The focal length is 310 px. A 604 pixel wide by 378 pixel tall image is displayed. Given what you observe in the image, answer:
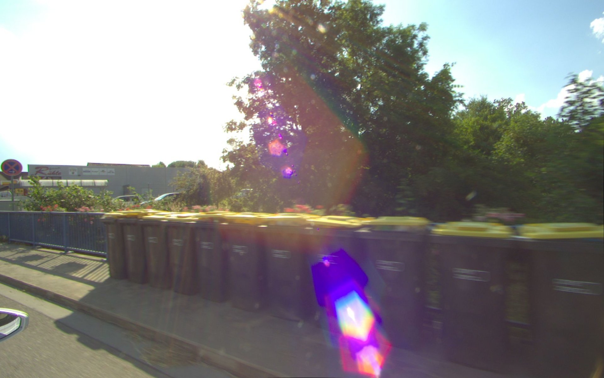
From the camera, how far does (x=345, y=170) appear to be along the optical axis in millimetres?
15714

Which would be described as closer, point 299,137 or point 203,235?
point 203,235

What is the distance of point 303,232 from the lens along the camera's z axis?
3.07 meters

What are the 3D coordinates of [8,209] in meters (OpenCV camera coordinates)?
(-9.52, 0.46, 9.98)

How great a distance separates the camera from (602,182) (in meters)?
4.94

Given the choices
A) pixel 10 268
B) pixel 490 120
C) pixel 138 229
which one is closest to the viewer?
pixel 138 229

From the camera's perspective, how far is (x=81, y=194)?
1111 centimetres

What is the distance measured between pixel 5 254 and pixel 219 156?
8801 millimetres

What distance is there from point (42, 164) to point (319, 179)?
33352mm

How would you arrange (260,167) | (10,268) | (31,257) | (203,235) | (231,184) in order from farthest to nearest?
(231,184)
(260,167)
(31,257)
(10,268)
(203,235)

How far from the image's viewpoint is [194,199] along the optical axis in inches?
619

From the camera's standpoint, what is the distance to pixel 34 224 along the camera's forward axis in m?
8.97

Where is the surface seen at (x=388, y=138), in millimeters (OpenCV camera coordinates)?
(3928, -2478, 14047)

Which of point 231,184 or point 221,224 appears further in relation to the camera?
point 231,184

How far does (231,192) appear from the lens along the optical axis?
15590 millimetres

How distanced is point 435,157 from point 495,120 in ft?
94.9

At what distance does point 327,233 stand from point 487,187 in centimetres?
788

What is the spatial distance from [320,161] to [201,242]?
34.9 feet

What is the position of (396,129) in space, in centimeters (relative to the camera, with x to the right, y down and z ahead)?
(419, -278, 1367)

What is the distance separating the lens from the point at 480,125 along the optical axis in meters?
36.4

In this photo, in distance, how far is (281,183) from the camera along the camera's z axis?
12.0m

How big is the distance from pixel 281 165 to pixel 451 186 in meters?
6.04

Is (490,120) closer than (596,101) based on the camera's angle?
No
